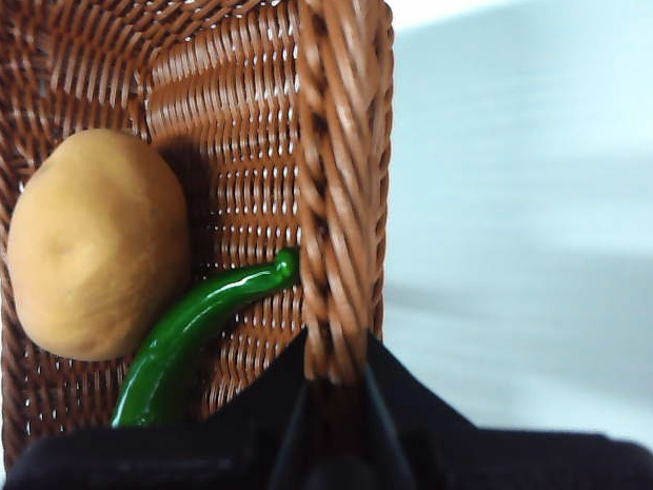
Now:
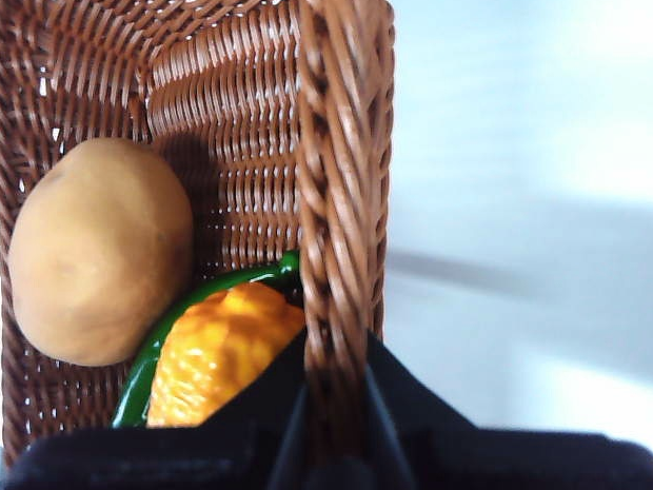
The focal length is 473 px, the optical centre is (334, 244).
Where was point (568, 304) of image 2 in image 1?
[441, 345]
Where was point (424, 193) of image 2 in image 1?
hidden
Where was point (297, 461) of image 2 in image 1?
on the gripper
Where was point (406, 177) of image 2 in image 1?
hidden
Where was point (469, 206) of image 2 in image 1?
hidden
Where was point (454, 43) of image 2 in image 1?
hidden
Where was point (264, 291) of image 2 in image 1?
moved
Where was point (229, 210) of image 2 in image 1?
moved
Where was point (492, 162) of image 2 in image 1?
[394, 240]
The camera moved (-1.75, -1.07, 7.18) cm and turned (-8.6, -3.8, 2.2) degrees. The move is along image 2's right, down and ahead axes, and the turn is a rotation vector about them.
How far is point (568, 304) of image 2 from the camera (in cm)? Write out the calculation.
Same point in image 1: (441, 345)
Lens distortion: small
With the camera's turn undone = (441, 345) rotated by (8.6, 3.8, -2.2) degrees = (475, 269)
Disparity in x = 475 - 568 = -93 px
Pixels from centre = 475 - 334 = 141 px
Depth = (focal length * move right - pixels from centre * move ahead) / disparity = (473 * (-1.75) - 141 * 7.18) / (-93) = (-827.75 - 1012.38) / (-93) = -1840.13 / (-93) = 19.8 cm
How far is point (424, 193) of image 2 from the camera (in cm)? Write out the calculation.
Same point in image 1: hidden, so can't triangulate
Depth by eye: about 24.7 cm
